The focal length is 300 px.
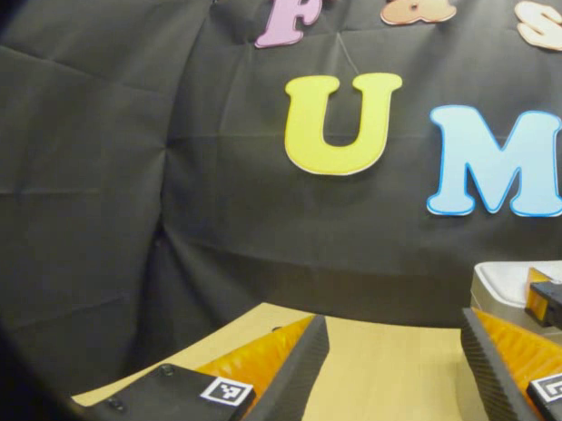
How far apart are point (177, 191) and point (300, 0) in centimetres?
92.1

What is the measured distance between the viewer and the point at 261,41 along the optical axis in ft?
2.978

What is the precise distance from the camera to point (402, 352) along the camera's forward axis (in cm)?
57.6

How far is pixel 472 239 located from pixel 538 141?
35.2 centimetres

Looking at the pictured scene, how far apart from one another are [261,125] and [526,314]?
0.857 meters

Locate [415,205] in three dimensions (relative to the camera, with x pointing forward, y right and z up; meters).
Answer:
(0.674, 0.336, 0.012)

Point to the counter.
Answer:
(391, 416)

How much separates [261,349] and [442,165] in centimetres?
68.4

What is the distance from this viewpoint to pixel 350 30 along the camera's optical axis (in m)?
0.742

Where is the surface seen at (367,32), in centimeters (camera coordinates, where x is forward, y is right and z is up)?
(71.5, 21.4, 62.6)

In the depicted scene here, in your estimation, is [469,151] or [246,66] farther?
[246,66]

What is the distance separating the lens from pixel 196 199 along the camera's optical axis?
1018 millimetres

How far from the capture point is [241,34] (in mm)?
943

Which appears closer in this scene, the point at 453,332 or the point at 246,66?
the point at 453,332

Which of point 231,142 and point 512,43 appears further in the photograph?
point 231,142

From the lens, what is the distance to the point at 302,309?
86.0cm

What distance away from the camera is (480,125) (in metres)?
0.571

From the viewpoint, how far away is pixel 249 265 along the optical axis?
0.930 meters
